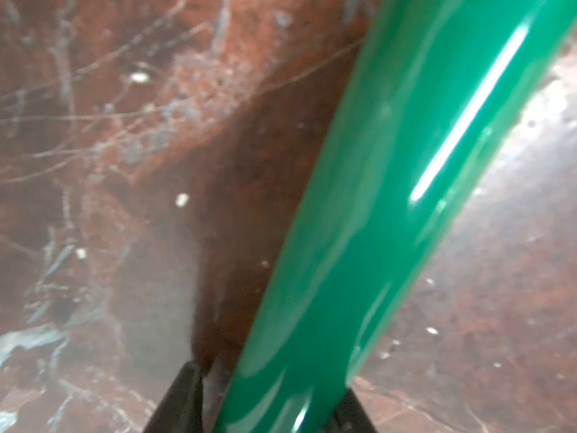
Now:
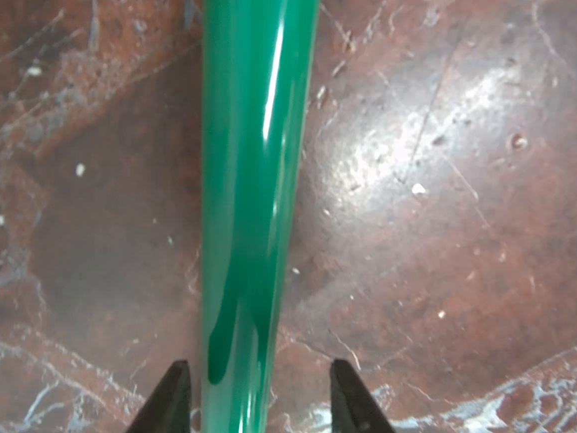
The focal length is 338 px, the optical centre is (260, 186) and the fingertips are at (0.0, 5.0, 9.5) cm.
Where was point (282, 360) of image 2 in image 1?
[392, 427]
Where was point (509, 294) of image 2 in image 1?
out of view
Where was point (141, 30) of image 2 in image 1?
[284, 25]
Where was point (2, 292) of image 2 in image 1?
[76, 332]
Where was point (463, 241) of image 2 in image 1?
out of view
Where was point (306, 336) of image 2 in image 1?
[429, 404]
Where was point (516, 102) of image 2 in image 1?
out of view
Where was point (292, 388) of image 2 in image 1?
out of view
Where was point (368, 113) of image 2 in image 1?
[575, 140]
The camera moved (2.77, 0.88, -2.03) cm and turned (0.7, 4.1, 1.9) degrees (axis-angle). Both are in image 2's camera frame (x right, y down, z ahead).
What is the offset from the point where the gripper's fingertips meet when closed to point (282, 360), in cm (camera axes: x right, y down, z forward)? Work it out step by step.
Match in image 1: (392, 427)
Lens distortion: small
Corrected for the turn = (392, 427) rotated by (-0.7, -4.1, -1.9) degrees = (374, 423)
Parallax in x = 374 - 282 = 92 px
Pixels from centre = 374 - 260 = 114 px
Depth = (focal length * move right - pixels from centre * move ahead) / parallax = (338 * 2.77 - 114 * (-2.03)) / 92 = (936.26 - (-231.42)) / 92 = 1167.68 / 92 = 12.7 cm
Right of the camera: about 0.8 cm
Down from the camera: about 6.1 cm
From the fingertips = (right, down, depth) - fingertips = (0.8, 6.1, 12.7) - (0.0, 5.0, 9.5) = (0.8, 1.1, 3.2) cm
Is that point where the fingertips would close? no
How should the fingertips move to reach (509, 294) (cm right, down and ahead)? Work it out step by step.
Match in image 1: out of view, so can't triangulate
Depth: about 11.7 cm
Right of the camera: about 8.6 cm
Down from the camera: about 3.5 cm
From the fingertips = (right, down, depth) - fingertips = (8.6, 3.5, 11.7) - (0.0, 5.0, 9.5) = (8.6, -1.5, 2.2) cm
Is that point where the fingertips would close? no
